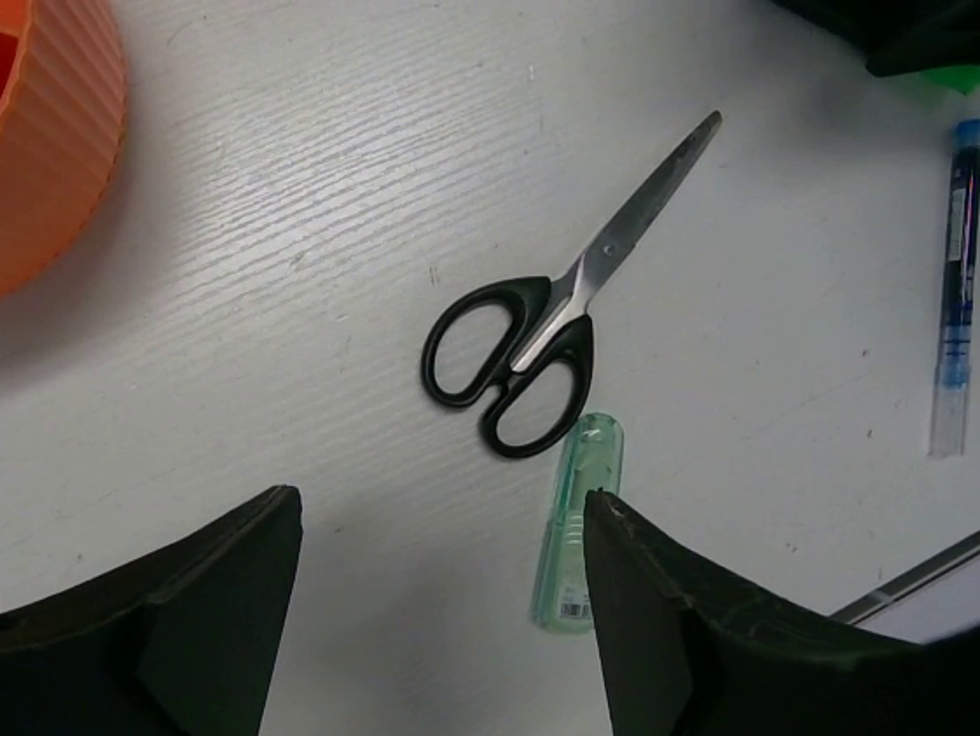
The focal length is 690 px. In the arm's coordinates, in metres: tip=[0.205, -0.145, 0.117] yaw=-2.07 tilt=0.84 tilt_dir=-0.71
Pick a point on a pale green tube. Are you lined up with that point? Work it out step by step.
Pale green tube: pixel (591, 455)
Spot straight below the gripper: (385, 452)
Gap right in the picture ≈ 0.077 m
Gap up in the picture ≈ -0.001 m
Picture right, in the arm's axes = (cos(yaw), sin(yaw)) = (cos(-2.07), sin(-2.07)) = (-0.479, -0.878)
Picture up, in the arm's axes = (-sin(yaw), cos(yaw)) = (0.878, -0.479)
Move = gap right × picture right + gap up × picture up = 0.077 × (-0.479, -0.878) + (-0.001) × (0.878, -0.479) = (-0.038, -0.067) m
New position = tip + move = (0.205, -0.145) + (-0.038, -0.067) = (0.167, -0.212) m
Distance to move = √((-0.038)² + (-0.067)²) = 0.077 m
Lined up (within 0.02 m)? 0.077 ≥ 0.02, so no
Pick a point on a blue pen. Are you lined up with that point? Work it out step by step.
Blue pen: pixel (952, 374)
Spot straight below the gripper: (385, 452)
Gap right in the picture ≈ 0.245 m
Gap up in the picture ≈ 0.029 m
Picture right, in the arm's axes = (cos(yaw), sin(yaw)) = (cos(-2.07), sin(-2.07)) = (-0.479, -0.878)
Picture up, in the arm's axes = (-sin(yaw), cos(yaw)) = (0.878, -0.479)
Move = gap right × picture right + gap up × picture up = 0.245 × (-0.479, -0.878) + 0.029 × (0.878, -0.479) = (-0.092, -0.229) m
New position = tip + move = (0.205, -0.145) + (-0.092, -0.229) = (0.113, -0.374) m
Distance to move = √((-0.092)² + (-0.229)²) = 0.247 m
Lined up (within 0.02 m)? 0.247 ≥ 0.02, so no
